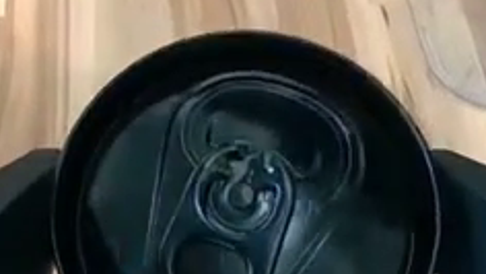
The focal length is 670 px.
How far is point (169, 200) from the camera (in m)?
0.095
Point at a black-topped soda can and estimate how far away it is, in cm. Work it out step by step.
Position in the image: (248, 202)
Opposite edges: (54, 207), (434, 249)
Span in pixels = sqrt((434 - 54)^2 + (249 - 207)^2) = 382 px
Physical span ≈ 5.3 cm
Depth = focal length * physical span / span in pixels = 670 * 5.3 / 382 = 9.3 cm
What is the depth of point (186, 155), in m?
0.097
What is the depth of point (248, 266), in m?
0.091
